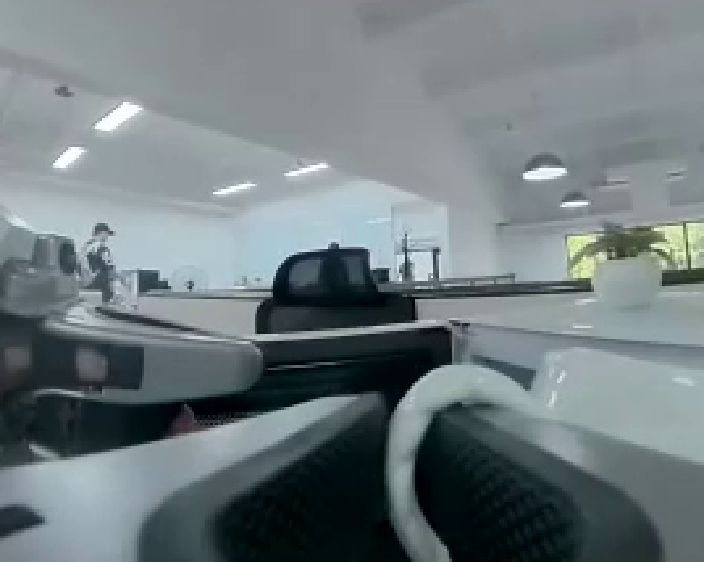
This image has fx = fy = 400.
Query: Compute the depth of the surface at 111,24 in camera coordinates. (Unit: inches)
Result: 78.5
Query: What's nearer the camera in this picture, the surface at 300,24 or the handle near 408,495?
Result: handle near 408,495
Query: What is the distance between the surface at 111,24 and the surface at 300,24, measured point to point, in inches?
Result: 62.2
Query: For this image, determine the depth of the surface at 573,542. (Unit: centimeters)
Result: 5.7
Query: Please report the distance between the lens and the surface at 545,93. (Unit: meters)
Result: 3.985
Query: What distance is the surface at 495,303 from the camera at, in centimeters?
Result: 99.7
